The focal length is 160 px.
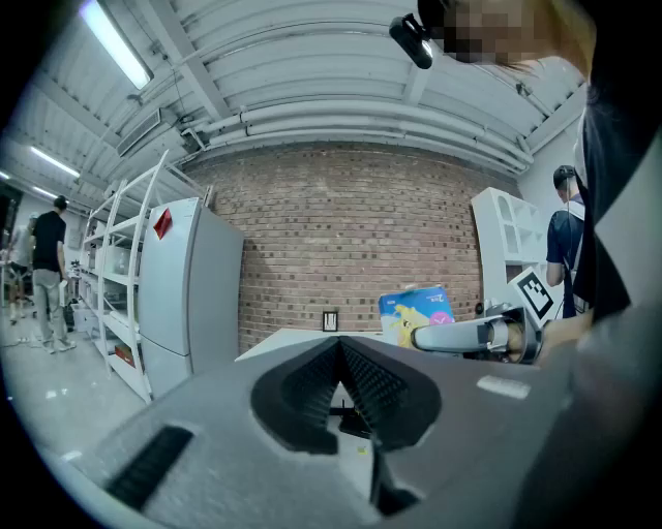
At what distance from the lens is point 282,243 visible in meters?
1.25

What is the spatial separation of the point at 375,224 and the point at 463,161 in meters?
1.51

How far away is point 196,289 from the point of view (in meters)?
0.70

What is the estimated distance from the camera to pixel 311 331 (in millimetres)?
1118

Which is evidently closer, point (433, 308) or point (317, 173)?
point (433, 308)

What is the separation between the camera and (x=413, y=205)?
1.28m

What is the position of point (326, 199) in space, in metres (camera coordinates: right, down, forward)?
(-0.061, -0.526, 1.302)

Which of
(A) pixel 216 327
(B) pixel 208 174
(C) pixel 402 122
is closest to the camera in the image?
(A) pixel 216 327

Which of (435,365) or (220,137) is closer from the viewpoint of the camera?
(435,365)

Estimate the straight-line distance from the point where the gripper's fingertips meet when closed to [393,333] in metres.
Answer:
0.09

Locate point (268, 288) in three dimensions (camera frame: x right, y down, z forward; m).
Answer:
(-0.526, 0.231, 1.201)

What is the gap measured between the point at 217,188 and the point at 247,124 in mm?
738

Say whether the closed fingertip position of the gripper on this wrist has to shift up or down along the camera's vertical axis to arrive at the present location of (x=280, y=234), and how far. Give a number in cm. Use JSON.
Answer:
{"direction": "up", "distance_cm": 27.6}

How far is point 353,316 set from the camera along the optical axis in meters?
1.15

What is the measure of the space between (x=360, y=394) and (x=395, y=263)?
122.5cm

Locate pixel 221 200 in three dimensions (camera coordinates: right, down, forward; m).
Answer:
(-1.138, -0.609, 1.342)

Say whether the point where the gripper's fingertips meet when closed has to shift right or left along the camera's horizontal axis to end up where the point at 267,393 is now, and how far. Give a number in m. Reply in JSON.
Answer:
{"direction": "left", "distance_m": 0.034}

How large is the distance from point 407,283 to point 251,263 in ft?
4.23

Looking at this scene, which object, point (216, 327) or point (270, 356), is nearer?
point (270, 356)

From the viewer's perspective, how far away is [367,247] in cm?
123.0

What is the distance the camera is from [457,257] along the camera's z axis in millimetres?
1195

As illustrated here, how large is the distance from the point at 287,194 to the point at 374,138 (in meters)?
1.10

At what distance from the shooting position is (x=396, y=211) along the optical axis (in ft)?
4.17

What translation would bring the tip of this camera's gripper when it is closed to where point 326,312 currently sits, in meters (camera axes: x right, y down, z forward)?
(-0.062, 0.343, 1.037)

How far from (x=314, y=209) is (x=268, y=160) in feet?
2.63

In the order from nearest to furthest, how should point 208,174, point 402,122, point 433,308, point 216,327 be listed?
point 433,308 < point 216,327 < point 402,122 < point 208,174

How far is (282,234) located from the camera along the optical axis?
1.27 m
